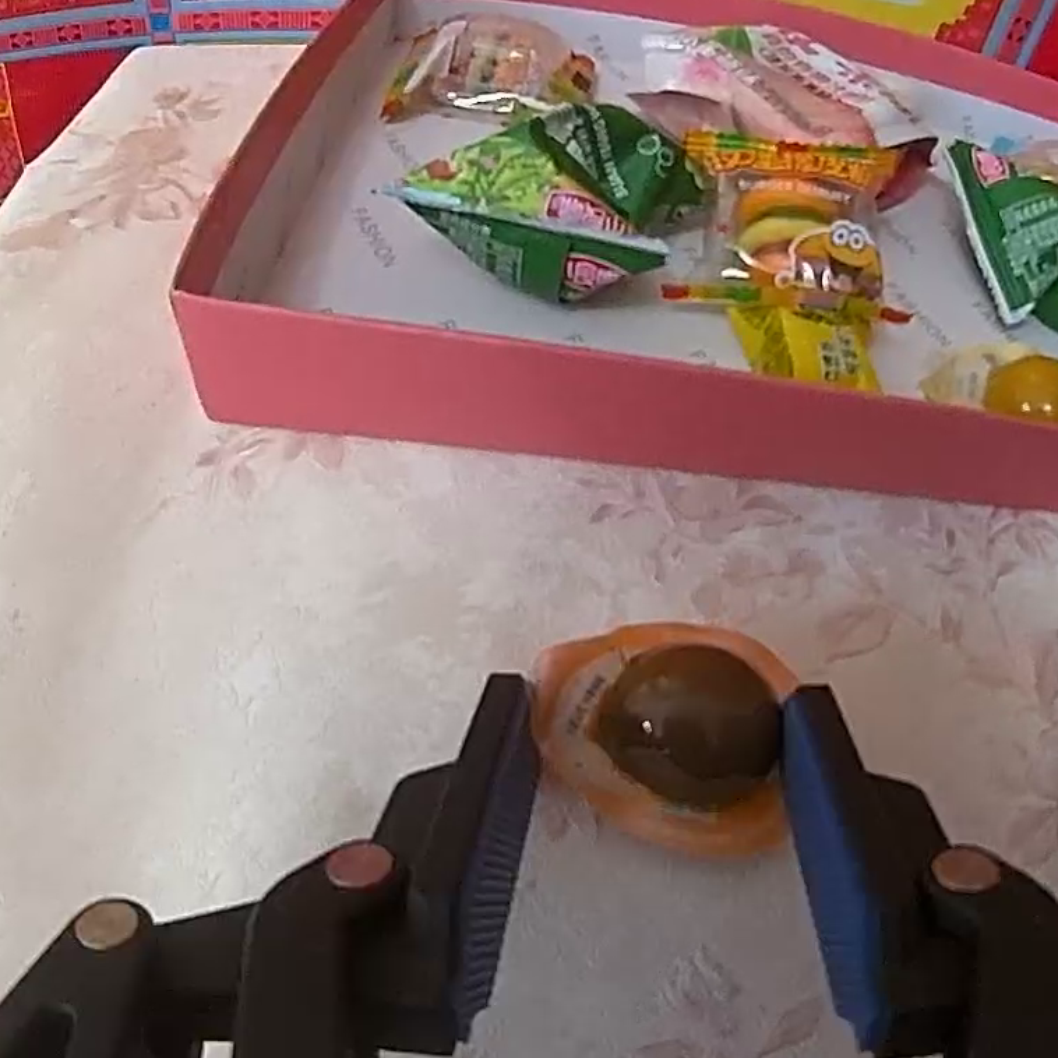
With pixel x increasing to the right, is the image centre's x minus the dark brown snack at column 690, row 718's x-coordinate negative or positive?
negative
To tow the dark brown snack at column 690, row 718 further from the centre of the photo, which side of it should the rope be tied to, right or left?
right
